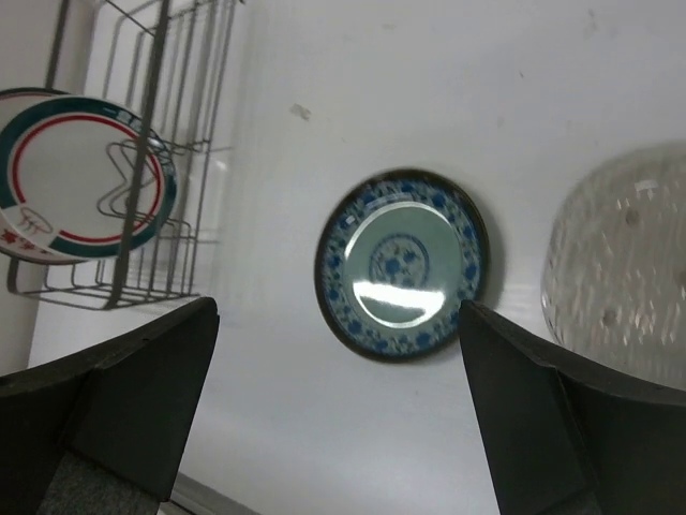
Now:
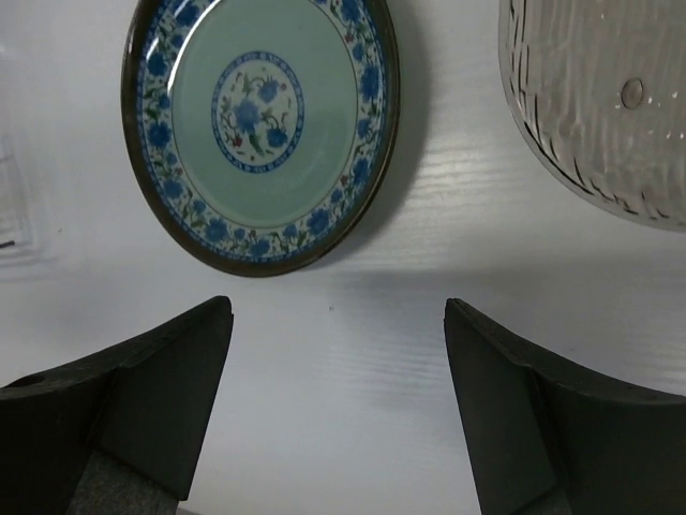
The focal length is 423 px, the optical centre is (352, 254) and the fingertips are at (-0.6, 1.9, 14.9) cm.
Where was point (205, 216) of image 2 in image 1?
[349, 316]
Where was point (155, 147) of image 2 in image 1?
[329, 267]
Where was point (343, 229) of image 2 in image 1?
[438, 347]
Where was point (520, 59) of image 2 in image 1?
[551, 286]
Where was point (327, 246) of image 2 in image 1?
[426, 354]
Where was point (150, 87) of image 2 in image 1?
[337, 234]
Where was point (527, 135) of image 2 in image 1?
[549, 326]
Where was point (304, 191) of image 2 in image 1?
[417, 318]
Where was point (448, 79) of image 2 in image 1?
[511, 286]
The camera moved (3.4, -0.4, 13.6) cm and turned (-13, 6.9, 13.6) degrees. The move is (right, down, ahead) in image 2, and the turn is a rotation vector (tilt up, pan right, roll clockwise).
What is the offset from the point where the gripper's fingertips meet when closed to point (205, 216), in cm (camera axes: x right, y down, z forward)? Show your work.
In image 1: (349, 316)
Lens distortion: small
With the camera's turn undone = (349, 316) rotated by (13, -6.9, -13.6) degrees = (302, 225)
Disparity in x = 302 - 205 = 97 px
Pixels from centre = 302 - 352 = -50 px
Depth = (focal length · move right - pixels from centre · move ahead) / disparity = (423 · 3.4 - (-50) · 13.6) / 97 = (1438.2 - (-680)) / 97 = 2118.2 / 97 = 21.8 cm
Right of the camera = (x - centre x) · depth / focal length = (205 - 352) · 21.8 / 423 = -7.6 cm
Down from the camera = (y - centre y) · depth / focal length = (216 - 254) · 21.8 / 423 = -2.0 cm
From the fingertips = (right, down, depth) - fingertips = (-7.6, -2.0, 21.8) - (-0.6, 1.9, 14.9) = (-7.0, -3.9, 6.9) cm
Between the fingers? no
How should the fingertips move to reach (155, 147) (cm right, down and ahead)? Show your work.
In image 1: (329, 267)
Lens distortion: small
With the camera's turn undone = (329, 267) rotated by (13, -6.9, -13.6) degrees = (269, 182)
Disparity in x = 269 - 155 = 114 px
Pixels from centre = 269 - 352 = -83 px
Depth = (focal length · move right - pixels from centre · move ahead) / disparity = (423 · 3.4 - (-83) · 13.6) / 114 = (1438.2 - (-1128.8)) / 114 = 2567 / 114 = 22.5 cm
Right of the camera = (x - centre x) · depth / focal length = (155 - 352) · 22.5 / 423 = -10.5 cm
Down from the camera = (y - centre y) · depth / focal length = (147 - 254) · 22.5 / 423 = -5.7 cm
From the fingertips = (right, down, depth) - fingertips = (-10.5, -5.7, 22.5) - (-0.6, 1.9, 14.9) = (-9.9, -7.6, 7.6) cm
Between the fingers? no
